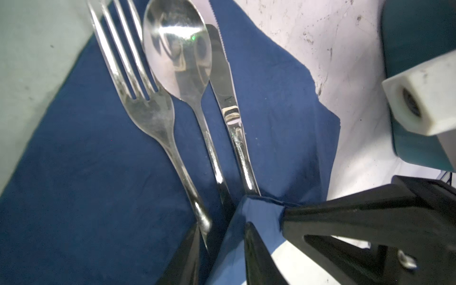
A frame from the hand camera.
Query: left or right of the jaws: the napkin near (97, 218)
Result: Looks like left.
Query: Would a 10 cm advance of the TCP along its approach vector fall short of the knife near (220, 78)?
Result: No.
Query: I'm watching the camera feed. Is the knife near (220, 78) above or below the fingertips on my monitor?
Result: The knife near (220, 78) appears above the fingertips in the image.
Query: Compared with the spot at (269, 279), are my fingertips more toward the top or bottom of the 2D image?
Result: The fingertips are nearer the top of the 2D image than the spot at (269, 279).
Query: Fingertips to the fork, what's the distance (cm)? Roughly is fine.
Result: Close to 8 cm.
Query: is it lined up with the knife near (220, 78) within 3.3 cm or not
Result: No.
